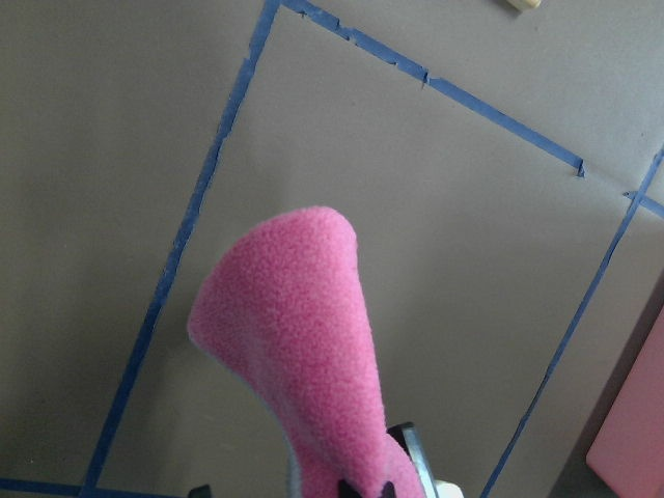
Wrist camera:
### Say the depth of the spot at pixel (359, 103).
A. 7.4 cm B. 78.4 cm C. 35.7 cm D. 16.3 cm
C. 35.7 cm

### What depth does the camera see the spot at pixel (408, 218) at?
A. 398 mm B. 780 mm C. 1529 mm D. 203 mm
A. 398 mm

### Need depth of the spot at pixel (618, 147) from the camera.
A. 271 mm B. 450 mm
B. 450 mm

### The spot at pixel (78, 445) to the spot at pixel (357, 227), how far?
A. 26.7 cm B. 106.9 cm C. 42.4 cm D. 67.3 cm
A. 26.7 cm

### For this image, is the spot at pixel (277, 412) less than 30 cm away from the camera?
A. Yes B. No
A. Yes

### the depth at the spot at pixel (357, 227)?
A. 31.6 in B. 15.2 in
B. 15.2 in

